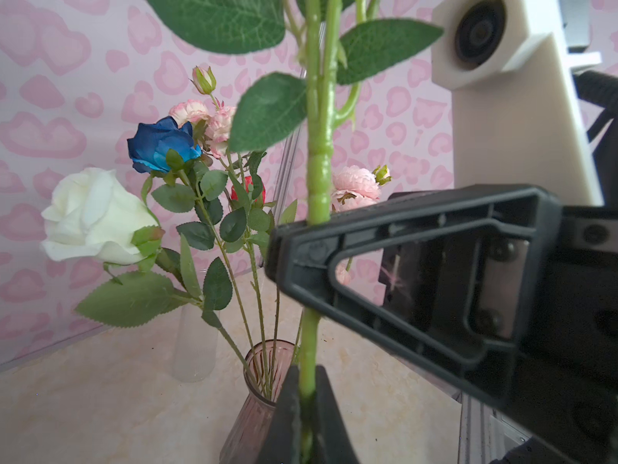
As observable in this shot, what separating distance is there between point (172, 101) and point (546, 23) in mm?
613

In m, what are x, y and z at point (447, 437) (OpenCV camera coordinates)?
(0.299, 0.415, 0.566)

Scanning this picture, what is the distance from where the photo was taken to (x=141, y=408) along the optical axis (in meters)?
0.445

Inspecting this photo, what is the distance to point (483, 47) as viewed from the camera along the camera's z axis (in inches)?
3.75

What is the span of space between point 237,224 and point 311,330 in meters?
0.245

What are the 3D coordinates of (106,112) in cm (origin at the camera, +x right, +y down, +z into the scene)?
(-36.1, -19.8, 45.5)

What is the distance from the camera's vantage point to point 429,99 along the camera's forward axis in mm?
670

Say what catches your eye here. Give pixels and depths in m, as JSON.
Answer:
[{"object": "white rose", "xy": [95, 217], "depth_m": 0.139}]

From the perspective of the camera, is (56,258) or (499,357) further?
(56,258)

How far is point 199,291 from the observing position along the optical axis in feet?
0.714

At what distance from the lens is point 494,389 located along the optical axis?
8.0 centimetres

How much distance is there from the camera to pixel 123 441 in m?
0.396

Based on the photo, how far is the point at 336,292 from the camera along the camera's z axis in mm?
70

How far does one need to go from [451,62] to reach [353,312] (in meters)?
0.101

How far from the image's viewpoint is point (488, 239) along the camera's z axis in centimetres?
8.3

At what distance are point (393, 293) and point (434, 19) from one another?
0.106 m

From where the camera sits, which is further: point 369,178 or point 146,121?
point 146,121

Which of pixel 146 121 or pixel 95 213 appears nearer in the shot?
pixel 95 213
